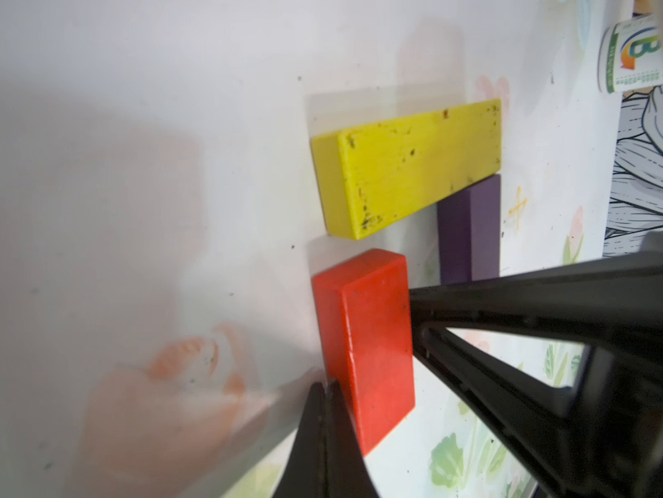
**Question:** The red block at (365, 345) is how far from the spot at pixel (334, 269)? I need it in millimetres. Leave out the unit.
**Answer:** 24

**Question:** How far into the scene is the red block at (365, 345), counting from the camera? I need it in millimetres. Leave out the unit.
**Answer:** 88

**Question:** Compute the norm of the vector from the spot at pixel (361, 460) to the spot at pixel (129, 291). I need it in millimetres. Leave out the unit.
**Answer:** 64

